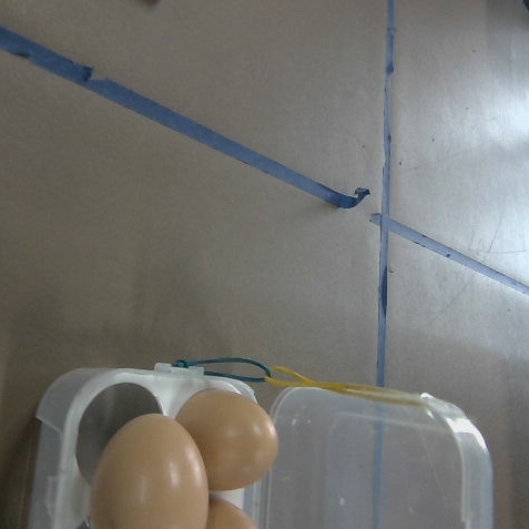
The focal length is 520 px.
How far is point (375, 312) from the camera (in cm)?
40.0
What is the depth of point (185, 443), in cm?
19.6
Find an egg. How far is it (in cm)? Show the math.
Pixel: (150, 488)
Edge pixels: (95, 472), (204, 472)
Apparent span = 204 - 95 = 109 px
Real span ≈ 4.1 cm
Depth = focal length · real span / apparent span = 520 · 4.1 / 109 = 19.6 cm
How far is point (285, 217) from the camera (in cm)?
33.7
